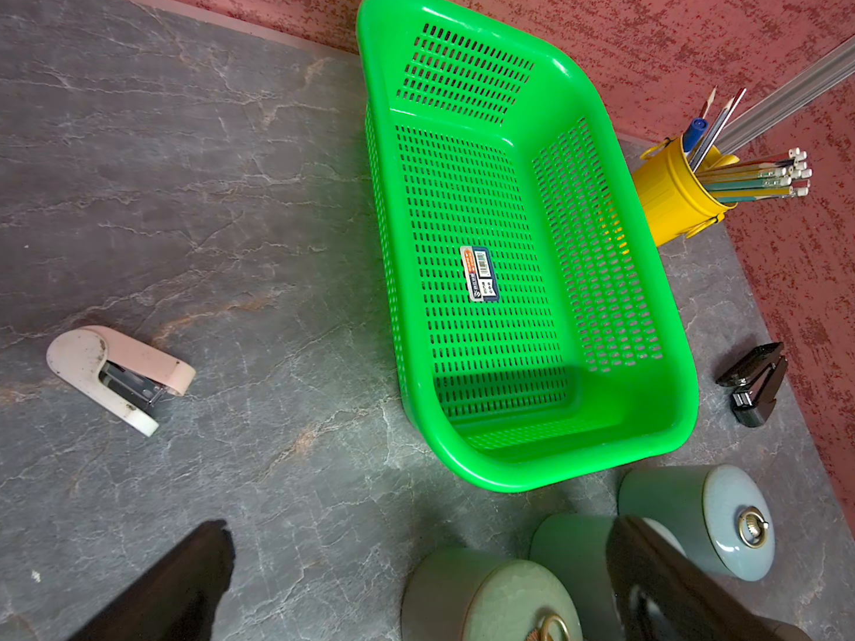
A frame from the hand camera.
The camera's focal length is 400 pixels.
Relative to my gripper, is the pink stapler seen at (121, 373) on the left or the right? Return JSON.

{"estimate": "left"}

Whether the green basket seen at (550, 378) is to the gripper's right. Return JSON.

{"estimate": true}

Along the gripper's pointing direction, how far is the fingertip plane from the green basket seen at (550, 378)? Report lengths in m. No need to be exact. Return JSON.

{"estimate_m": 0.26}

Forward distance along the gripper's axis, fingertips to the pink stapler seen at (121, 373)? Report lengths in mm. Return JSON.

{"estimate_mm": 125}

